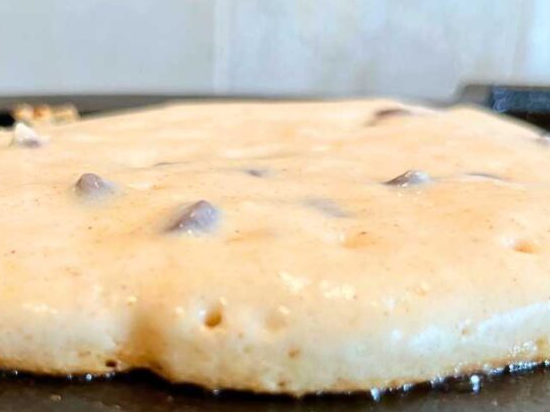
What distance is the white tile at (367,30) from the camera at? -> approx. 75.3 cm
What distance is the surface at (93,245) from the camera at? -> approx. 44.5 cm
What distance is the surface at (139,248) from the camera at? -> approx. 44.1 cm
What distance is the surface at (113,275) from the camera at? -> approx. 43.5 cm
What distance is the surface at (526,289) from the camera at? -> approx. 43.9 cm
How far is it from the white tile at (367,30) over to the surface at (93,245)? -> approx. 34.6 cm
